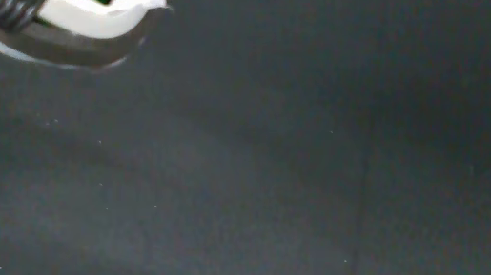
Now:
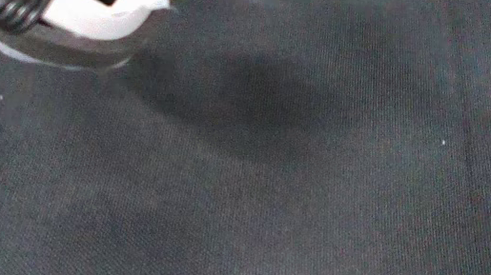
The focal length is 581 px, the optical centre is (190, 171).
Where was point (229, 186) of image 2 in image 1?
[254, 262]
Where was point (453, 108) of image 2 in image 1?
[357, 241]
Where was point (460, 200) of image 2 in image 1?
out of view
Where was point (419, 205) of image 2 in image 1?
out of view
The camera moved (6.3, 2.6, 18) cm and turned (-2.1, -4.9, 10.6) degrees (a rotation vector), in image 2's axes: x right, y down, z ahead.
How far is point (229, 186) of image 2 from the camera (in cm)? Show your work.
In image 1: (254, 262)
Lens distortion: small
Without the rotation = (254, 262) rotated by (2.1, 4.9, -10.6) degrees = (318, 224)
Shift in x = 318 − 229 = 89 px
Pixels from centre = 318 − 190 = 128 px
Depth = (focal length × move right − pixels from centre × move ahead) ÷ shift = (581 × 6.3 − 128 × 18) ÷ 89 = (3660.3 − 2304) ÷ 89 = 1356.3 ÷ 89 = 15.2 cm
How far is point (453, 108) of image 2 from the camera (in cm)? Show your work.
In image 1: (357, 241)
Lens distortion: small
Without the rotation = (357, 241) rotated by (2.1, 4.9, -10.6) degrees = (420, 184)
Shift in y = 184 − 108 = 76 px
Pixels from centre = 184 − 171 = 13 px
Depth = (focal length × move down − pixels from centre × move ahead) ÷ shift = (581 × 2.6 − 13 × 18) ÷ 76 = (1510.6 − 234) ÷ 76 = 1276.6 ÷ 76 = 16.8 cm
